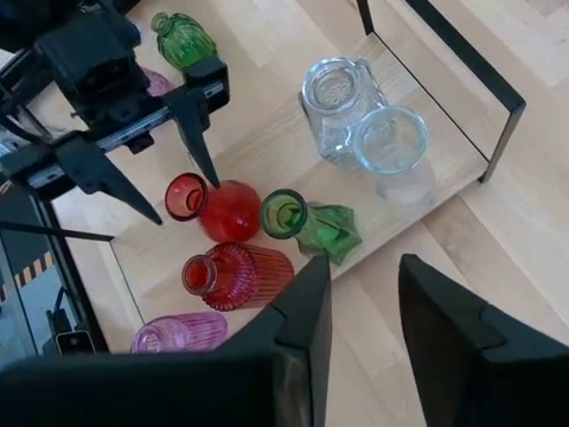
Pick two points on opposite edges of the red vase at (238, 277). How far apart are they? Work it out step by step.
Actual span ≈ 5.1 cm
Endpoints: (238, 244), (238, 307)
Span in pixels = 307 - 244 = 63 px
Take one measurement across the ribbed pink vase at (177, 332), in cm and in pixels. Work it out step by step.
Actual span ≈ 8.7 cm
Endpoints: (136, 334), (227, 330)
Span in pixels = √((227 - 136)² + (334 - 330)²) = 91 px
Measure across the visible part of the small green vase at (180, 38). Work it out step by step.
Actual span ≈ 6.0 cm
Endpoints: (162, 54), (198, 24)
Span in pixels = √((198 - 162)² + (54 - 24)²) = 47 px
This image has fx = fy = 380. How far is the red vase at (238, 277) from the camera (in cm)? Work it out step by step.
Distance = focal length · actual span / span in pixels = 380 · 5.1 / 63 = 30.8 cm
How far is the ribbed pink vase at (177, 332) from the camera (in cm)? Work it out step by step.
Distance = focal length · actual span / span in pixels = 380 · 8.7 / 91 = 36.3 cm
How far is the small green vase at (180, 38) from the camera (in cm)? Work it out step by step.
Distance = focal length · actual span / span in pixels = 380 · 6.0 / 47 = 48.5 cm
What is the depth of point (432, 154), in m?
0.38
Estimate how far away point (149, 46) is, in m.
0.57
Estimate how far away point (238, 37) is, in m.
0.53
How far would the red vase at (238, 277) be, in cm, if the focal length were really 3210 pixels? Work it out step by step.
Distance = focal length · actual span / span in pixels = 3210 · 5.1 / 63 = 259.9 cm
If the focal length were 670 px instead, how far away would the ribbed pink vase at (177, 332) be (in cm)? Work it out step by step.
Distance = focal length · actual span / span in pixels = 670 · 8.7 / 91 = 64.1 cm
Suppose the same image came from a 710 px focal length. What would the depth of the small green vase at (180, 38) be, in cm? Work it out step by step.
Distance = focal length · actual span / span in pixels = 710 · 6.0 / 47 = 90.6 cm
